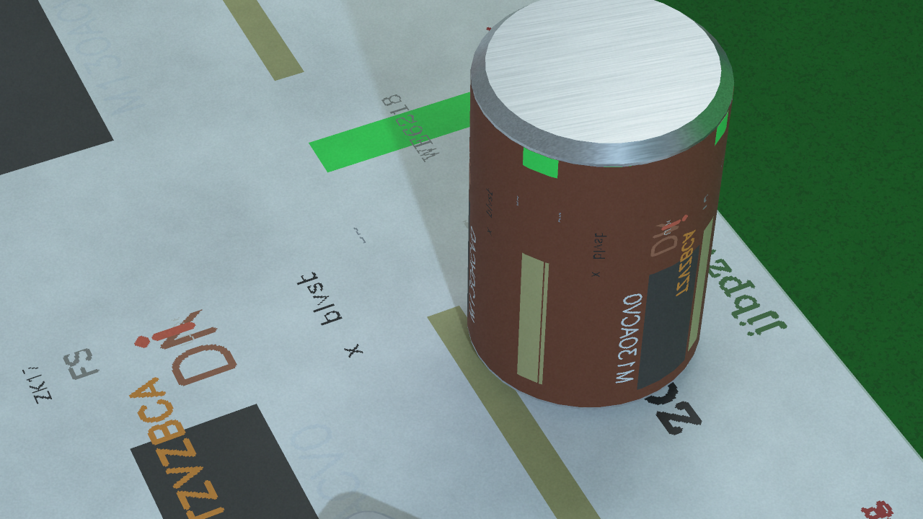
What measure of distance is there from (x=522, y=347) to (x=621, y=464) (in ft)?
0.15

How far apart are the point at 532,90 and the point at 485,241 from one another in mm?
54

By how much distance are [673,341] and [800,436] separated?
0.05 meters

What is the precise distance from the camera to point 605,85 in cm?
55.1

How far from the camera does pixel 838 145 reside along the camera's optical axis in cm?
203.2

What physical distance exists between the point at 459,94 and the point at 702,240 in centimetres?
16.3

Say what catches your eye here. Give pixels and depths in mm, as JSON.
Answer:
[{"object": "can", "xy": [593, 197], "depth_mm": 543}]

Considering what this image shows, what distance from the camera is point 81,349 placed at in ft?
2.06

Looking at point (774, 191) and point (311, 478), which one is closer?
point (311, 478)

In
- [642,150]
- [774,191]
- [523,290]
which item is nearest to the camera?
[642,150]

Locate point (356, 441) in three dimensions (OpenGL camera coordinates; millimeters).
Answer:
(-32, -55, -603)

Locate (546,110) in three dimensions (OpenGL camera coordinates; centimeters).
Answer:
(2.3, 4.1, -54.3)

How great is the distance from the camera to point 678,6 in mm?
2188

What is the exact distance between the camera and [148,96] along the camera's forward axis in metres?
0.71

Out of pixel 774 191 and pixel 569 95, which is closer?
pixel 569 95

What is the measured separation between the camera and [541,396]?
608mm

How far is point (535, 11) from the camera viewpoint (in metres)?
0.57

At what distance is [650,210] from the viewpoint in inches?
21.65
